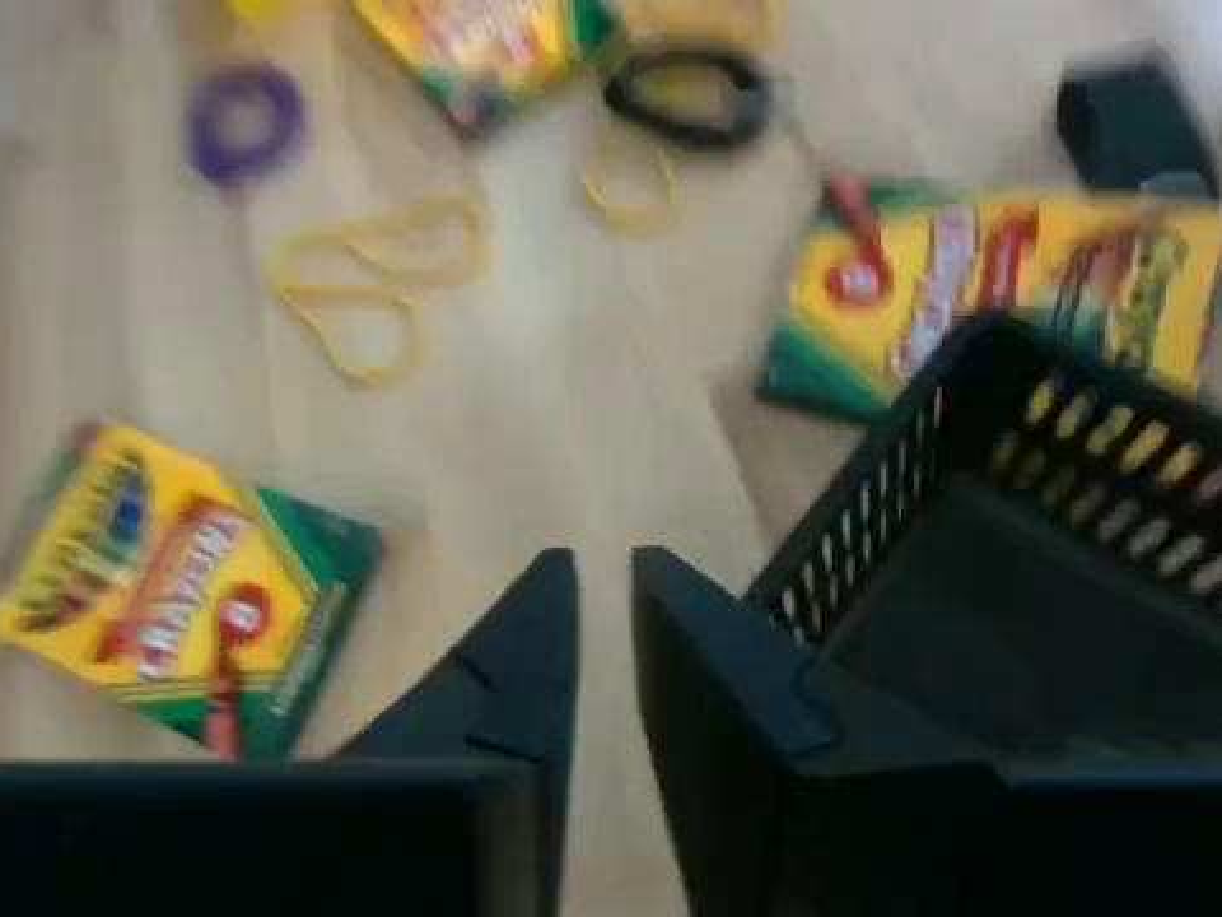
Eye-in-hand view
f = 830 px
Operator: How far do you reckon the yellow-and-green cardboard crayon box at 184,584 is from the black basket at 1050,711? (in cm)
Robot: 22.4 centimeters.
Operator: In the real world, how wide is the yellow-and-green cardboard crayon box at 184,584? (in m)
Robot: 0.067 meters.
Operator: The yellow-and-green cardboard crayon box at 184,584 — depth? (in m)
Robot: 0.235 meters.
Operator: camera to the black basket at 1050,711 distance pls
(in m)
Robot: 0.188 meters.
